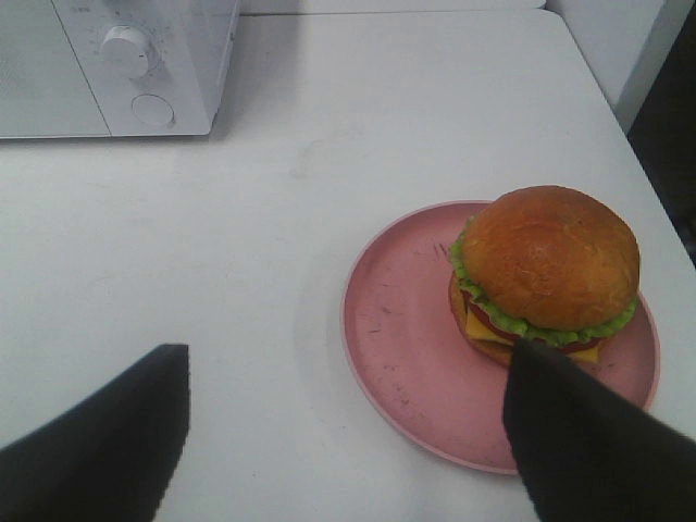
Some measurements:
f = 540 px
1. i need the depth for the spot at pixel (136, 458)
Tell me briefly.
Close to 3.6 in.
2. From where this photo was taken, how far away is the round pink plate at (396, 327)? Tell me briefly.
Roughly 15.4 in from the viewpoint.
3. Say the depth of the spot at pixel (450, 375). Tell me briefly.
Maybe 14.4 in.
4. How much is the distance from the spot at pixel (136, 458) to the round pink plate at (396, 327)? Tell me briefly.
roughly 12.1 in
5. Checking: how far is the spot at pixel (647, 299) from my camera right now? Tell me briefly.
Close to 16.1 in.
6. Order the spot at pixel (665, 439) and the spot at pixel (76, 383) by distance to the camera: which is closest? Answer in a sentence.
The spot at pixel (665, 439) is nearer.
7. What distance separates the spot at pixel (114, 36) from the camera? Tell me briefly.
Estimated at 16.5 in.
